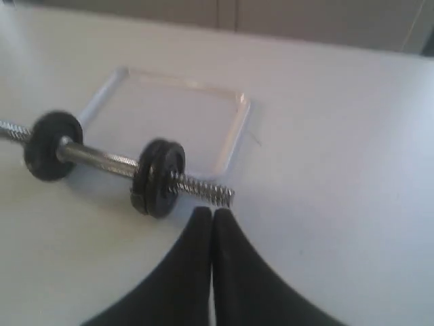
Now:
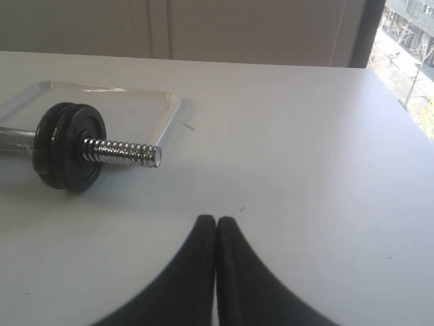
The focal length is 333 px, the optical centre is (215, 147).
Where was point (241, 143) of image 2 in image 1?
[306, 168]
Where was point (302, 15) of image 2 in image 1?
out of view
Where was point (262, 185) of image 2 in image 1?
[323, 223]
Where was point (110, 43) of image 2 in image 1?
[179, 16]
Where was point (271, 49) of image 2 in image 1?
[348, 30]
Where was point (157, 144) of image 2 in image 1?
[227, 161]
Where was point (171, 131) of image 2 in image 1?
[240, 145]
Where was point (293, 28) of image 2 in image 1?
[377, 8]
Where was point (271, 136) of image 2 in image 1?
[337, 162]
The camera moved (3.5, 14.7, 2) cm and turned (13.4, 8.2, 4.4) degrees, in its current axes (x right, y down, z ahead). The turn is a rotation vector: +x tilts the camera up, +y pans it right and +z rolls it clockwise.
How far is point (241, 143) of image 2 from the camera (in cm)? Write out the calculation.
Match in image 1: (306, 168)
Lens distortion: small
Corrected for the turn = (306, 168) rotated by (-13.4, -8.2, -4.4) degrees = (263, 242)
Shift in y = 242 - 143 = 99 px
Pixels from centre = 242 - 147 = 95 px
Depth = (focal length · move down - pixels from centre · move ahead) / shift = (333 · 14.7 - 95 · 2) / 99 = (4895.1 - 190) / 99 = 4705.1 / 99 = 47.5 cm
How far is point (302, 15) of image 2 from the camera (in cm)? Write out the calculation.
Match in image 1: out of view, so can't triangulate
Estimated depth ≈ 80.3 cm
